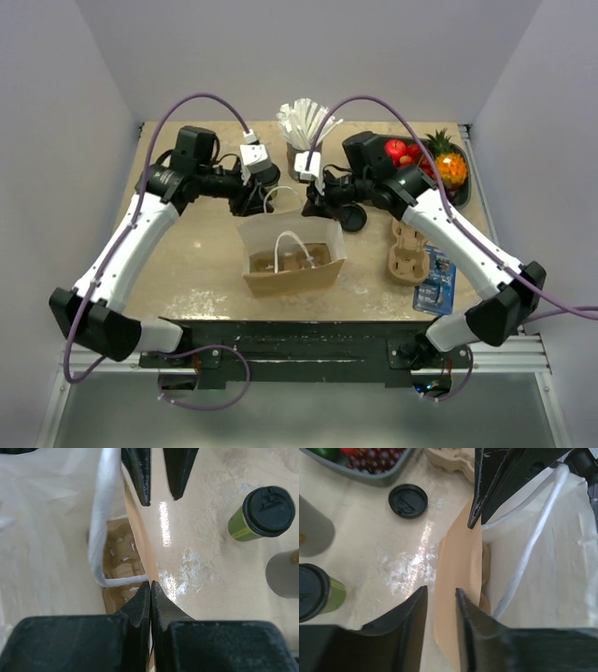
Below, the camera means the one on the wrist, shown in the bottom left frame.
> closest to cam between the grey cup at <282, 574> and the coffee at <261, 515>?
The coffee
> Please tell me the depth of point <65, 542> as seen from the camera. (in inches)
~15.3 in
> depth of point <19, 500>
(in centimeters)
~38.7 cm
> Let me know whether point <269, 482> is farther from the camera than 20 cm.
Yes
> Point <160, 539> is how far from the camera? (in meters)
~0.416 m
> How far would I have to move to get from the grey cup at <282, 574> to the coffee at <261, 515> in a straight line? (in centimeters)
~13.8 cm
